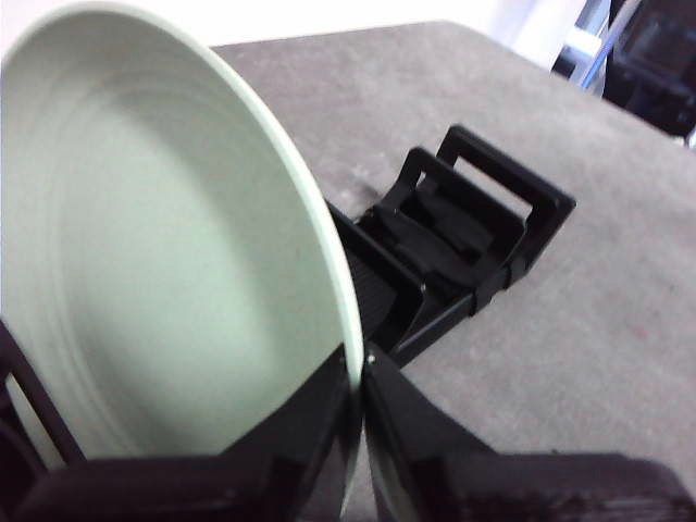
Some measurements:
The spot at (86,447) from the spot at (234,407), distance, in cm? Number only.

7.5

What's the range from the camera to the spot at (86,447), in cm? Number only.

19.3

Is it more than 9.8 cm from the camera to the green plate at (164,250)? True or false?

True.

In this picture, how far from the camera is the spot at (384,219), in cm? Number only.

39.7

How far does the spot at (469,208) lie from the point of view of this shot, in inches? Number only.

14.4

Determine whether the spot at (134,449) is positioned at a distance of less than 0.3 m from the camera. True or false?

True.

